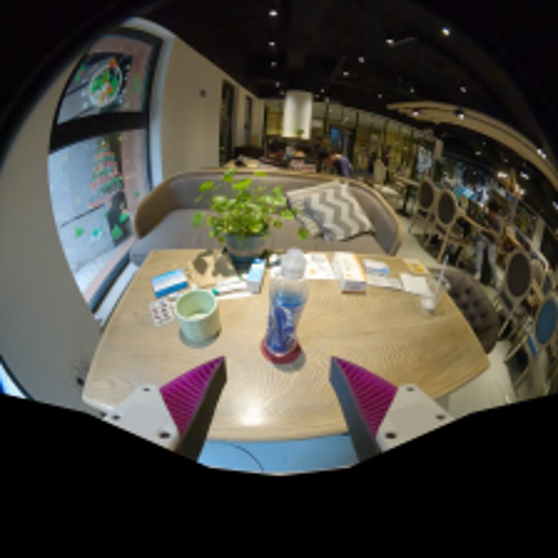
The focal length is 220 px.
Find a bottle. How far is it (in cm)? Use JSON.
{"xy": [290, 290], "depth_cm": 33.0}
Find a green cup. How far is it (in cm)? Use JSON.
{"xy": [195, 310], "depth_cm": 51.7}
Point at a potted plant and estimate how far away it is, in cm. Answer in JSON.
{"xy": [242, 220], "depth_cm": 60.5}
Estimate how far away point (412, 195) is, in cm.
422.1
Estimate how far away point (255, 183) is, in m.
1.582
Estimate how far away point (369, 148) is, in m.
5.267
